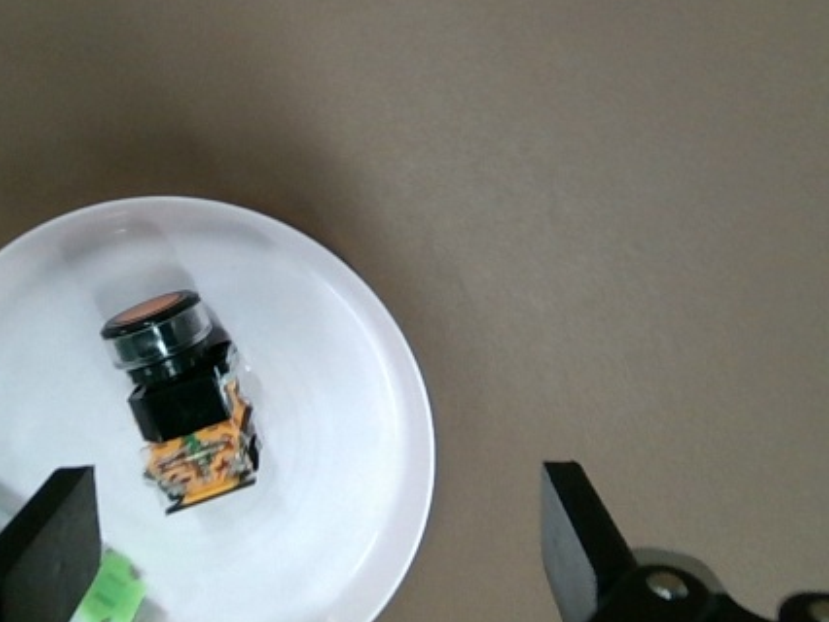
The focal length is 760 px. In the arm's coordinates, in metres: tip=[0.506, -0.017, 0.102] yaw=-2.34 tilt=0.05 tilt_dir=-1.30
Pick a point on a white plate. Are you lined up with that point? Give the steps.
White plate: at (275, 574)
Spot straight below the gripper: (328, 349)
Error right in the image ≈ -0.021 m
Error up in the image ≈ -0.086 m
Image right, in the arm's axes = (cos(yaw), sin(yaw)) = (cos(-2.34), sin(-2.34)) = (-0.696, -0.718)
Image up, in the arm's axes = (-sin(yaw), cos(yaw)) = (0.718, -0.696)
Move = error right × image right + error up × image up = -0.021 × (-0.696, -0.718) + (-0.086) × (0.718, -0.696) = (-0.047, 0.075) m
Goal = tip + move = (0.506, -0.017) + (-0.047, 0.075) = (0.459, 0.058) m
Length of the move = √((-0.047)² + 0.075²) = 0.089 m
Lined up (within 0.02 m)? 0.089 ≥ 0.02, so no
